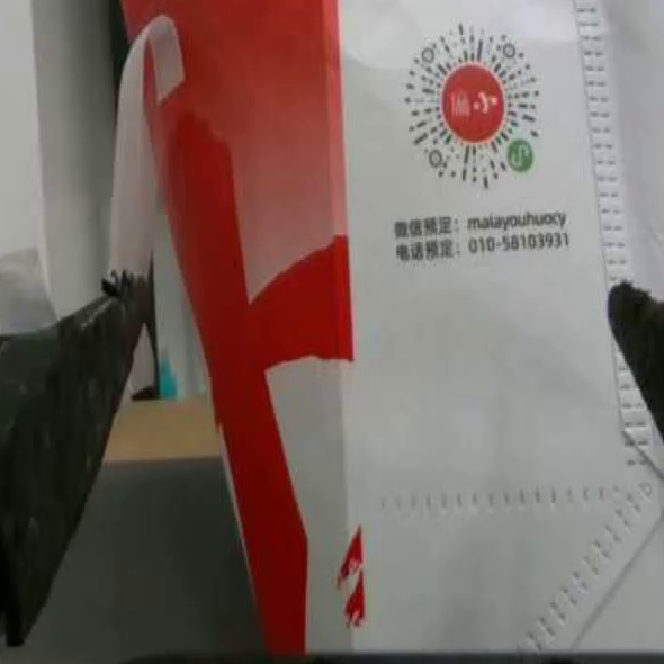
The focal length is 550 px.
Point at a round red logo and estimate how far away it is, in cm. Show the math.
Pixel: (472, 100)
Edge pixels: (441, 103), (504, 103)
Apparent size = 504 - 441 = 63 px
Physical size ≈ 2.3 cm
Depth = focal length * physical size / apparent size = 550 * 2.3 / 63 = 20.1 cm
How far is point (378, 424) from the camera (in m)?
0.188
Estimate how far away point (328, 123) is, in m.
0.195
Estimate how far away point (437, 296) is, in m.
0.188
